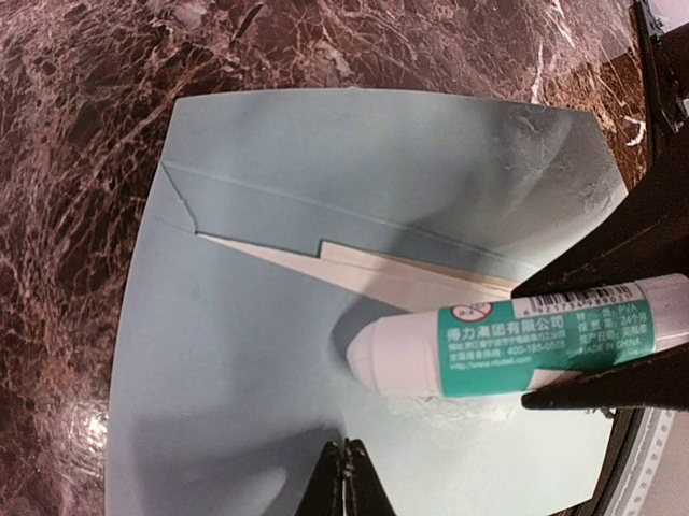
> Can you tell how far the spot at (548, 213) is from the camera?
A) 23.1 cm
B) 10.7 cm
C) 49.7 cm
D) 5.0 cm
B) 10.7 cm
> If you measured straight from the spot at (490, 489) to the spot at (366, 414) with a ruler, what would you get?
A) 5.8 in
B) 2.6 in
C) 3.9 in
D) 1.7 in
B) 2.6 in
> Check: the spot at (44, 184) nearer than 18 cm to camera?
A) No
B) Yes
B) Yes
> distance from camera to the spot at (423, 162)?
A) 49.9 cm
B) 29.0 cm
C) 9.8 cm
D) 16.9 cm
C) 9.8 cm
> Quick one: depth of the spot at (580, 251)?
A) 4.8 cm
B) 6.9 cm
B) 6.9 cm
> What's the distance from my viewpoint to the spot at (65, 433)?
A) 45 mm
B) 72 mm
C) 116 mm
B) 72 mm
